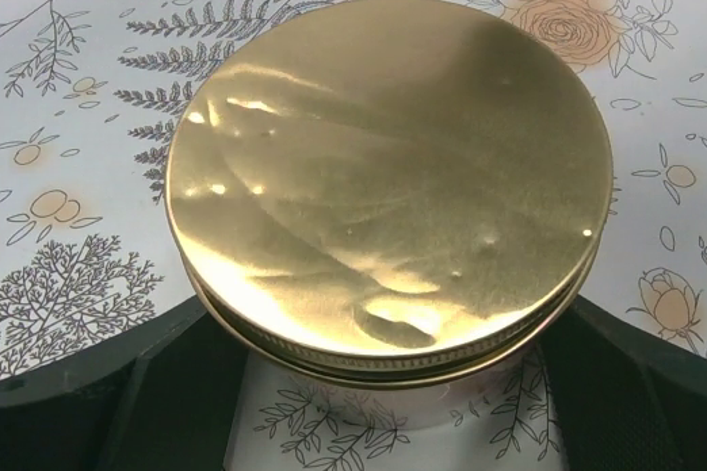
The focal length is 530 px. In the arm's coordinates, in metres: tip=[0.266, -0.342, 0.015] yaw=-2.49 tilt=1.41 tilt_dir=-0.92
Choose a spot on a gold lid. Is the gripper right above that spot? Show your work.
Gold lid: pixel (390, 168)
Where the gripper would land: (392, 288)
Error right in the image: about 0.000 m
Error up in the image: about -0.005 m (measured parallel to the ground, though from here the point appears above the landing spot)
Image right, in the arm's axes = (cos(yaw), sin(yaw)) = (cos(-2.49), sin(-2.49)) = (-0.795, -0.606)
Image up, in the arm's axes = (-sin(yaw), cos(yaw)) = (0.606, -0.795)
Move = error right * image right + error up * image up = 0.000 * (-0.795, -0.606) + (-0.005) * (0.606, -0.795) = (-0.003, 0.004) m
Goal = tip + move = (0.266, -0.342) + (-0.003, 0.004) = (0.263, -0.338) m
Distance to move = sqrt((-0.003)^2 + 0.004^2) = 0.005 m
Lined up (within 0.02 m)? 0.005 < 0.02, so yes
